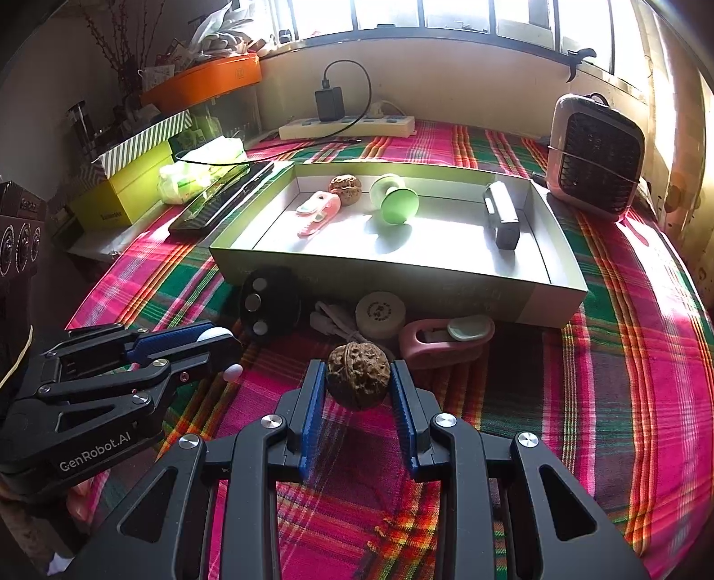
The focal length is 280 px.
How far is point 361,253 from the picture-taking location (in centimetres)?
20.6

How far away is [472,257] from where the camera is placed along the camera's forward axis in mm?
193

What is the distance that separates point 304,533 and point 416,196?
0.781ft

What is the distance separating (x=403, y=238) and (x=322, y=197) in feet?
0.278

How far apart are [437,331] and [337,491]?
0.092 m

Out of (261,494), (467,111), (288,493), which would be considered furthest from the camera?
(467,111)

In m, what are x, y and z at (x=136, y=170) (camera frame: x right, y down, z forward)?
(-0.360, -0.201, 0.313)

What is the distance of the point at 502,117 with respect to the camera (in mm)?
430

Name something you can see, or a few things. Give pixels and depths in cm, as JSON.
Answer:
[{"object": "walnut", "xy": [357, 374], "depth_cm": 10.6}, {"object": "open cardboard box", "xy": [401, 285], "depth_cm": 14.9}, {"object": "green spool", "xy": [395, 198], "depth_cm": 21.1}]

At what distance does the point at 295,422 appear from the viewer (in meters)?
0.078

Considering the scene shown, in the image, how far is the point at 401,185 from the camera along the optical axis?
0.734ft

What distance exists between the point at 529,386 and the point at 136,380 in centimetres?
19.0

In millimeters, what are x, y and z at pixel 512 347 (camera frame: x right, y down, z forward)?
(92, 33, 142)

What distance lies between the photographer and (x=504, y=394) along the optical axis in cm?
12.5

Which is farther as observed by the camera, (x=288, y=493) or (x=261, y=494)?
(x=288, y=493)

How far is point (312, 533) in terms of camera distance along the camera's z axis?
87mm

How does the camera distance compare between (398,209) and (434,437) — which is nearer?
(434,437)

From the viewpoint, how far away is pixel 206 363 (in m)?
0.115
